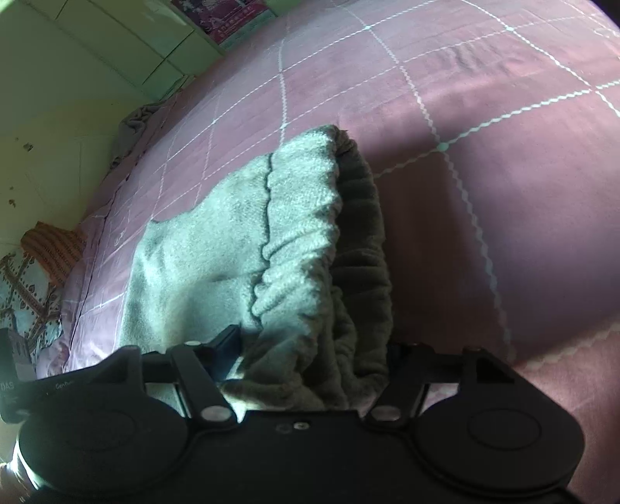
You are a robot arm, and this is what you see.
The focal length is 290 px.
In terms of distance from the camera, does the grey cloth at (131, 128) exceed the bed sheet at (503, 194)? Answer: Yes
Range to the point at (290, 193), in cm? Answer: 13.3 cm
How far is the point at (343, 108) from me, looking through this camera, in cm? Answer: 25.9 cm
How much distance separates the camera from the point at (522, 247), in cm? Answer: 11.5 cm
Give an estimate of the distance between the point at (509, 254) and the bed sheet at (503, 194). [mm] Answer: 38 mm
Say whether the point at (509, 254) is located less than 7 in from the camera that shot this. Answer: Yes
